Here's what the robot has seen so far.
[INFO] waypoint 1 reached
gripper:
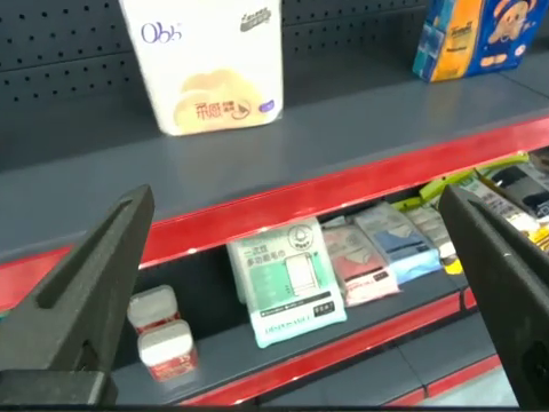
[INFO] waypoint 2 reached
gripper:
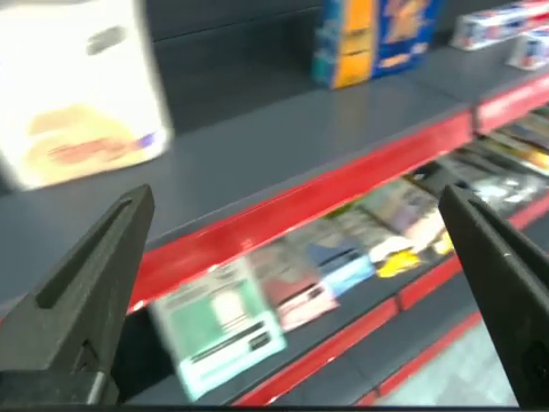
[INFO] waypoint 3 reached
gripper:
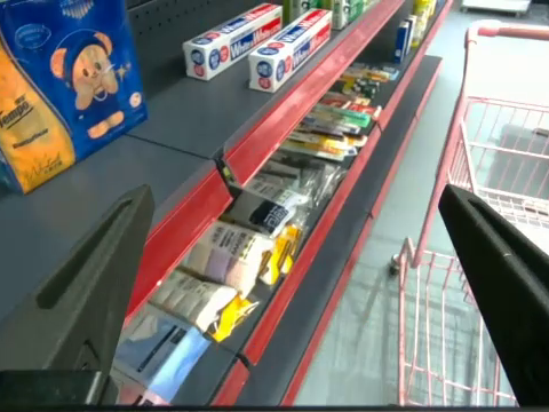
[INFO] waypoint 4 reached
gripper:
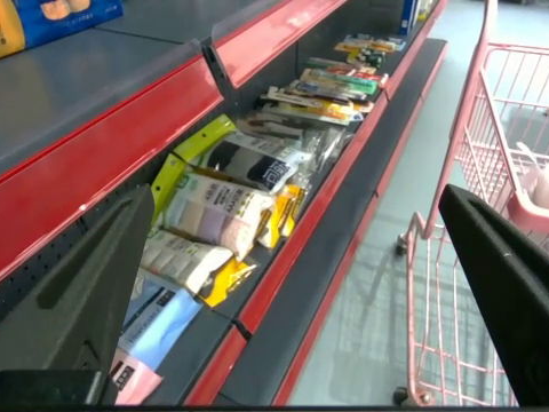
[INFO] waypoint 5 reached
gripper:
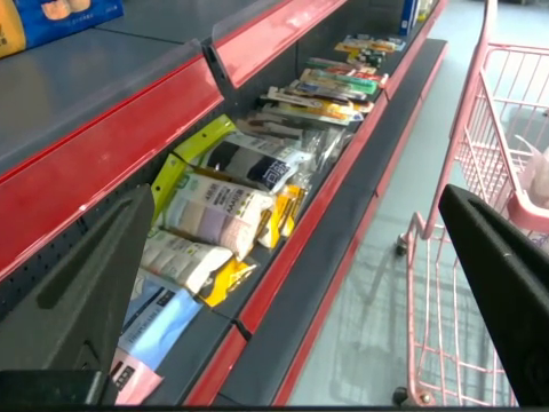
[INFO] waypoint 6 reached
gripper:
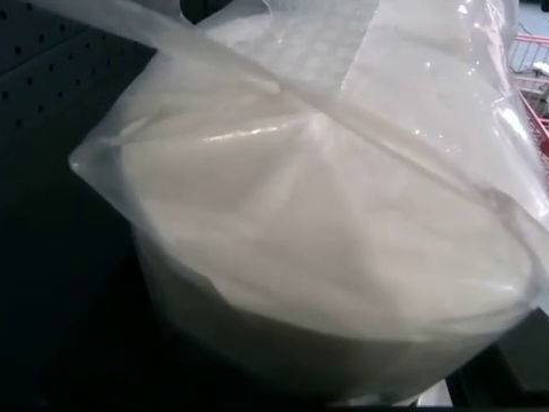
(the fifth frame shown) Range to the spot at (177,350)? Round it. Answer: About 54 cm.
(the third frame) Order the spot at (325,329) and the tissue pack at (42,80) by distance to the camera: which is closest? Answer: The tissue pack at (42,80), by the look of it.
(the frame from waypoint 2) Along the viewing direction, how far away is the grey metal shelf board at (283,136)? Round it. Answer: Maybe 41 cm.
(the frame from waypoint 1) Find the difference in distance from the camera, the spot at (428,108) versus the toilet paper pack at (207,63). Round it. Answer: The spot at (428,108) is 8 cm farther back.
